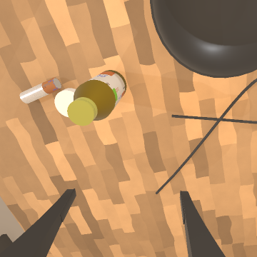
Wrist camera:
Is distance camera to the cap at (x=64, y=101) smaller than 20 inches? Answer yes or no. yes
How much distance separates the camera from point (x=11, y=223), in inches? 65.7 inches
Which is nearest the camera out of the battery at (x=40, y=91) and the bottle at (x=96, y=98)? the bottle
Which one's further back, point (x=234, y=191) or point (x=160, y=45)? point (x=234, y=191)
Quick one: depth of point (x=198, y=156), in inches? 15.4 inches
Please determine whether point (x=99, y=117) is closer to the camera than point (x=246, y=190). Answer yes or no. yes
What's the straight distance from point (x=99, y=117) over to the cap at (x=64, y=101), in inches? 5.2 inches
